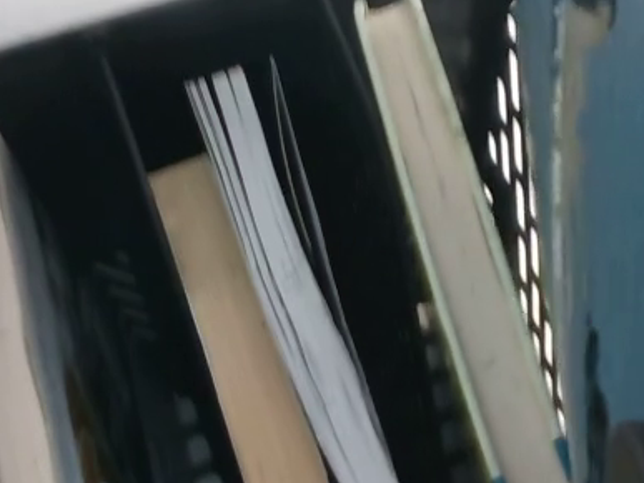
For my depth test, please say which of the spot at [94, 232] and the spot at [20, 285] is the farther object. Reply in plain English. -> Probably the spot at [94, 232].
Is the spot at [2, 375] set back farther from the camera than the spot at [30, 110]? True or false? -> False
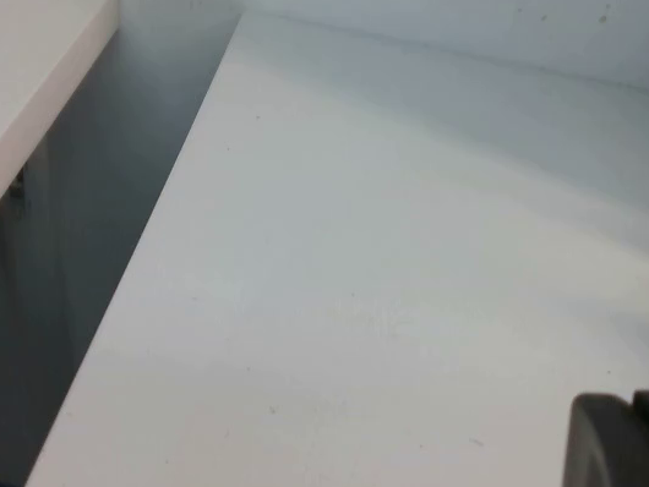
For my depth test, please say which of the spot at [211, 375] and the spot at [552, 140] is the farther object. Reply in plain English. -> Probably the spot at [552, 140].
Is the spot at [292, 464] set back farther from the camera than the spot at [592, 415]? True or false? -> True
